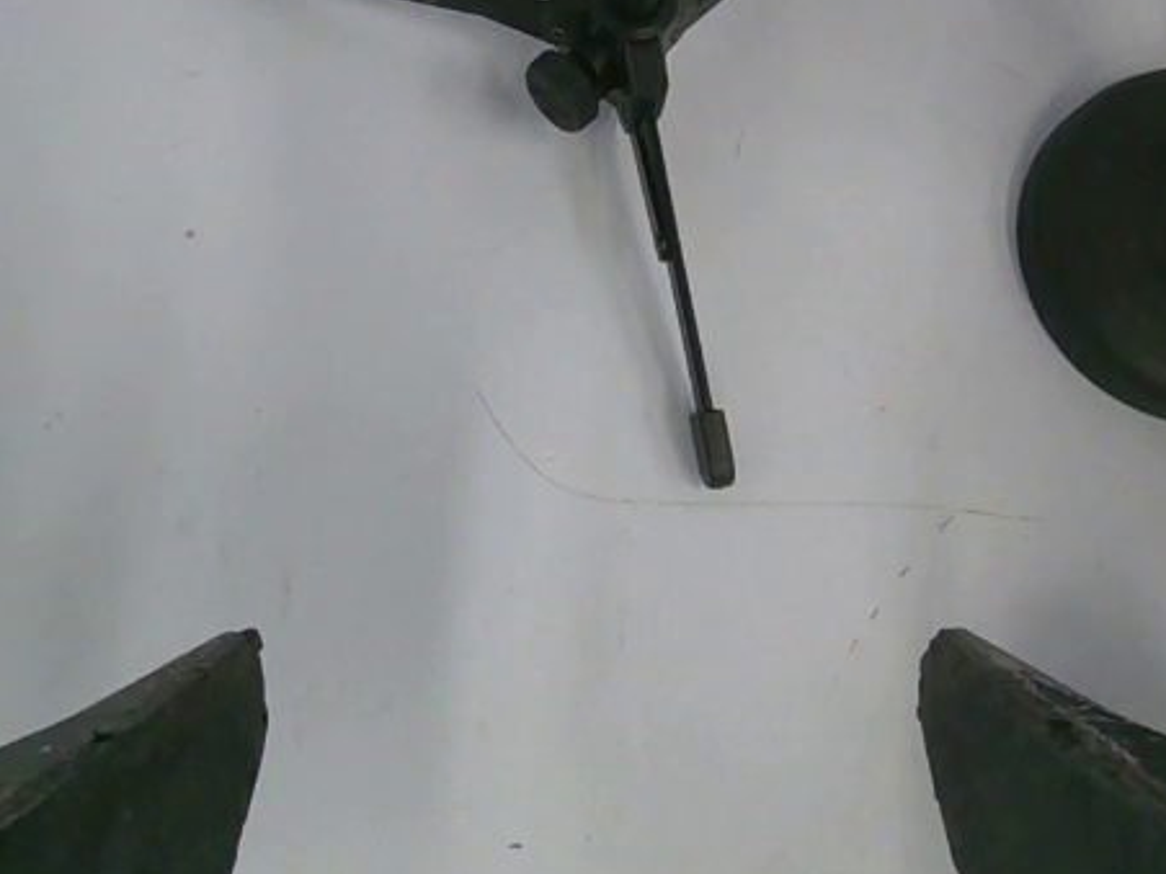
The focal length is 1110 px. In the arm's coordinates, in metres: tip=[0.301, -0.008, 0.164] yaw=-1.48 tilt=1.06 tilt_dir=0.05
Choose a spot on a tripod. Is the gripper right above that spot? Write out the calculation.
Tripod: pixel (615, 19)
Where the gripper would land: (557, 691)
Offset right in the image ≈ 0.013 m
Offset up in the image ≈ 0.171 m
Image right, in the arm's axes = (cos(yaw), sin(yaw)) = (cos(-1.48), sin(-1.48)) = (0.091, -0.996)
Image up, in the arm's axes = (-sin(yaw), cos(yaw)) = (0.996, 0.091)
Move = offset right * image right + offset up * image up = 0.013 * (0.091, -0.996) + 0.171 * (0.996, 0.091) = (0.171, 0.003) m
New position = tip + move = (0.301, -0.008) + (0.171, 0.003) = (0.472, -0.005) m
Length of the move = sqrt(0.171^2 + 0.003^2) = 0.171 m
Lined up (within 0.02 m)? 0.171 >= 0.02, so no
